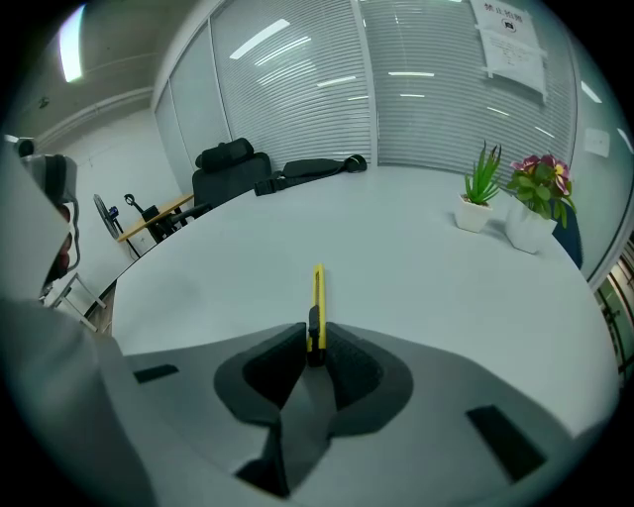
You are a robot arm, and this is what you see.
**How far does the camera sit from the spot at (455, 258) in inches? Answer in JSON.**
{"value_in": 5.5}

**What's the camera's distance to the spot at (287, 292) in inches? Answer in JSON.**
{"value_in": 5.8}

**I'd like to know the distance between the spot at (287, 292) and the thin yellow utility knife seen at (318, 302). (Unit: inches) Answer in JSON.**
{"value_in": 1.4}

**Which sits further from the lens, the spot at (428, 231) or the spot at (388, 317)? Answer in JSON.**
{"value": "spot at (428, 231)"}

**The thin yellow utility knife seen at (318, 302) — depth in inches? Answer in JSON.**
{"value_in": 5.1}

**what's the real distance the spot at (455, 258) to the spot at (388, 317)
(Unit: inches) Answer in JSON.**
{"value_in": 4.6}

